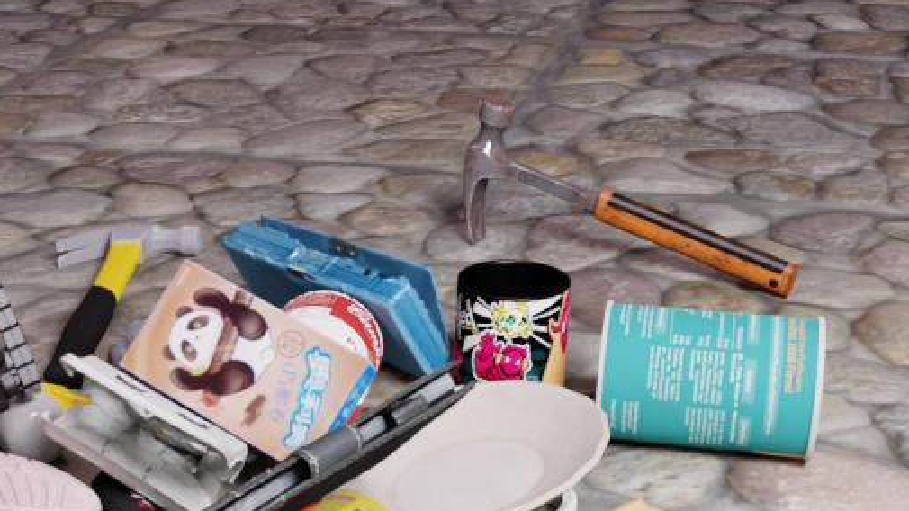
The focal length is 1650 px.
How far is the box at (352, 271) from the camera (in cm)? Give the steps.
Edge pixels: (221, 238), (451, 358)
True size parallel to the image plane ≈ 20.6 cm
Size in the image = √((451 - 221)² + (358 - 238)²) = 259 px
Distance = focal length · true size / size in the image = 1650 · 20.6 / 259 = 131.2 cm
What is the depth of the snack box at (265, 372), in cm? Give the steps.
Edge pixels: (158, 299), (354, 417)
True size parallel to the image plane ≈ 15.2 cm
Size in the image = √((354 - 158)² + (417 - 299)²) = 229 px
Distance = focal length · true size / size in the image = 1650 · 15.2 / 229 = 109.5 cm
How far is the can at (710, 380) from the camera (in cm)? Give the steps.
Edge pixels: (598, 371), (822, 387)
True size parallel to the image plane ≈ 15.6 cm
Size in the image = √((822 - 598)² + (387 - 371)²) = 225 px
Distance = focal length · true size / size in the image = 1650 · 15.6 / 225 = 114.4 cm
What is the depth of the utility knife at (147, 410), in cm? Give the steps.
Edge pixels: (43, 384), (247, 454)
True size parallel to the image plane ≈ 15.7 cm
Size in the image = √((247 - 43)² + (454 - 384)²) = 216 px
Distance = focal length · true size / size in the image = 1650 · 15.7 / 216 = 119.9 cm
